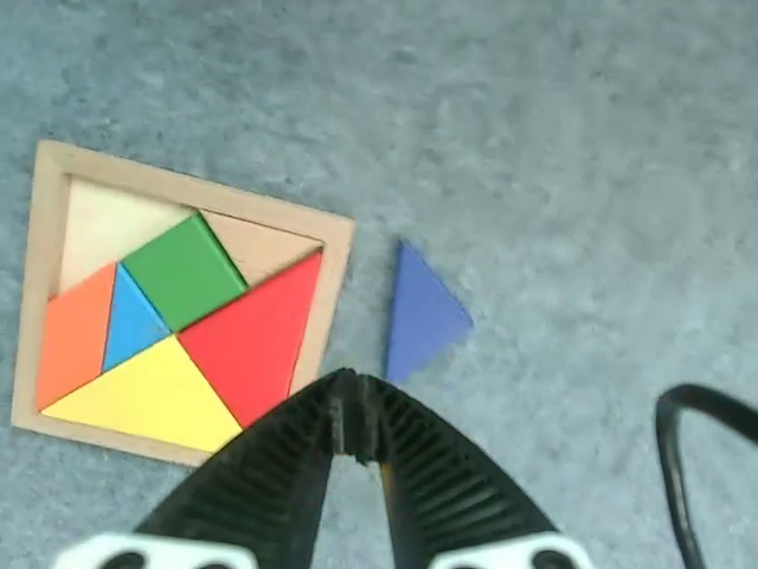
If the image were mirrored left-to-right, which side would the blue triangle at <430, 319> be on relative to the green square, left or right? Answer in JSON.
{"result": "left"}
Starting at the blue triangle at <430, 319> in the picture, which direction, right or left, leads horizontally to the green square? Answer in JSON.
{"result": "left"}
